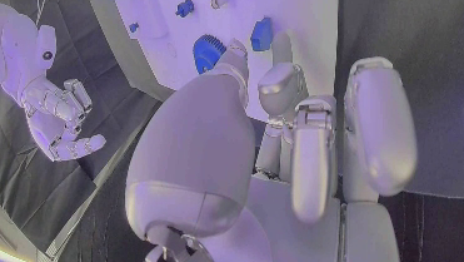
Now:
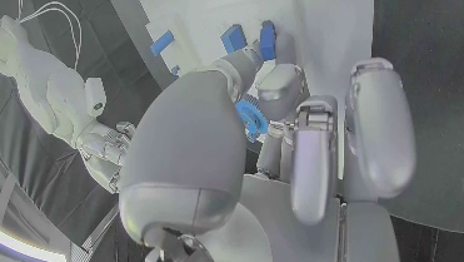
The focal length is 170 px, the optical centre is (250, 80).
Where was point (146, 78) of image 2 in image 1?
[114, 71]
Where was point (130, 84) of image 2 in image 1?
[96, 76]
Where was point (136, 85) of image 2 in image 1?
[103, 78]
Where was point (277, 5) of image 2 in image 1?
out of view
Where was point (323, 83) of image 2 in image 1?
out of view
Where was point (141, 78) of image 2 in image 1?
[108, 70]
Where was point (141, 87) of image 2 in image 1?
[108, 80]
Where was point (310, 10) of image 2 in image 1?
out of view
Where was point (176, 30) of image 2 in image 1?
out of view
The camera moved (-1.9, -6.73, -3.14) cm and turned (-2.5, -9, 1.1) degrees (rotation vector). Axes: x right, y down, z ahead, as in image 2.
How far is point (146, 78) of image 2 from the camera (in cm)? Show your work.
In image 1: (114, 71)
Lens distortion: too large to triangulate
Depth ≈ 113.2 cm
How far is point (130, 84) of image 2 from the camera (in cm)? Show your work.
In image 1: (96, 76)
Lens distortion: too large to triangulate
Depth ≈ 101.5 cm
